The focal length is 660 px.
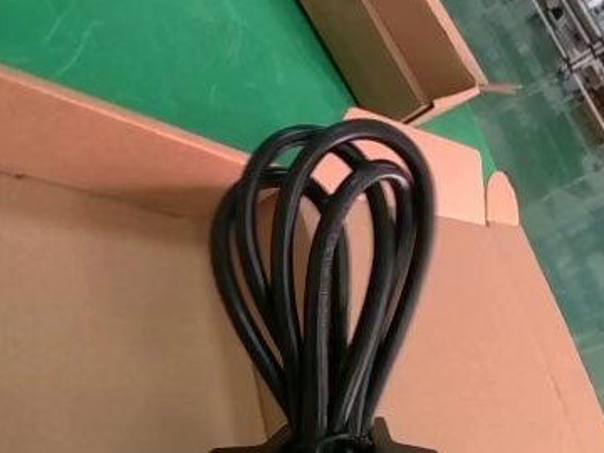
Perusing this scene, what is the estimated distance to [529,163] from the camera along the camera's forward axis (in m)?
3.46

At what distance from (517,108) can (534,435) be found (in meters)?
3.72

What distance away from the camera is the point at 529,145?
11.933 ft

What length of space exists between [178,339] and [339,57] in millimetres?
319

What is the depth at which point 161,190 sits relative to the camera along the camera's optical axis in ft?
0.97

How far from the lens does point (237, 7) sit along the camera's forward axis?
1.517 ft

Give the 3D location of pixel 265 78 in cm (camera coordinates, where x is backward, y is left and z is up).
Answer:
(-44.7, 2.4, 10.2)

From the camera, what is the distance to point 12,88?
21.5 cm

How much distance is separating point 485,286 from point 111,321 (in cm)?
22.7

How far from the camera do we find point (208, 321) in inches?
12.07

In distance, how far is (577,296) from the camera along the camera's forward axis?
120.10 inches

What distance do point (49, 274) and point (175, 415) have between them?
76 mm

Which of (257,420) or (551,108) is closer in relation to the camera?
(257,420)

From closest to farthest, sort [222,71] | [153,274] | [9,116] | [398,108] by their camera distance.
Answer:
[9,116], [153,274], [222,71], [398,108]

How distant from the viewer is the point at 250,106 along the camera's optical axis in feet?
1.37

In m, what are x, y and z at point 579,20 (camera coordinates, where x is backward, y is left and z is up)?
(-5.384, -2.330, 1.725)

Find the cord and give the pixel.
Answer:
(324, 252)

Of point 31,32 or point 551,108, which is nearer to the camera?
point 31,32
